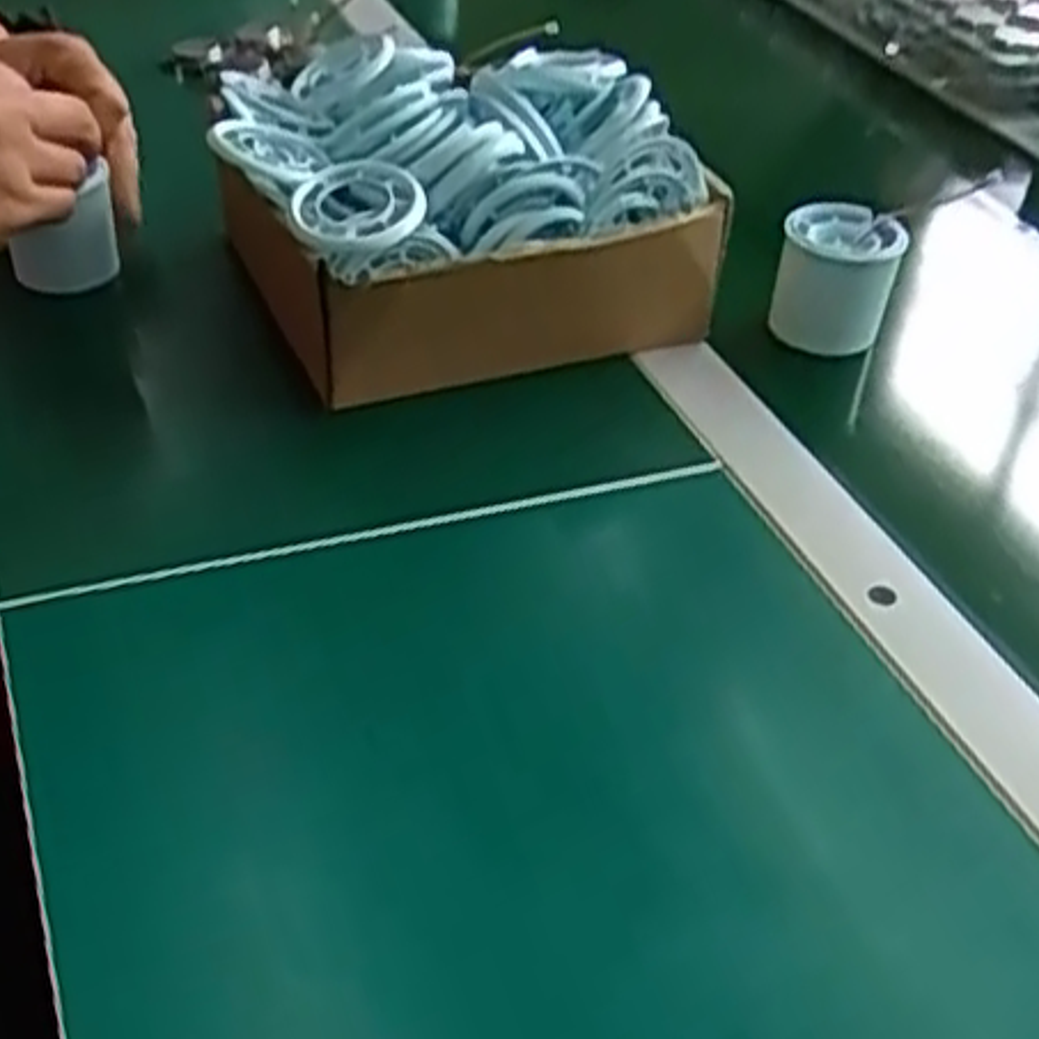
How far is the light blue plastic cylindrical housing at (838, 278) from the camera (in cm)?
64.1
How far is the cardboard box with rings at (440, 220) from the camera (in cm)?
62.1
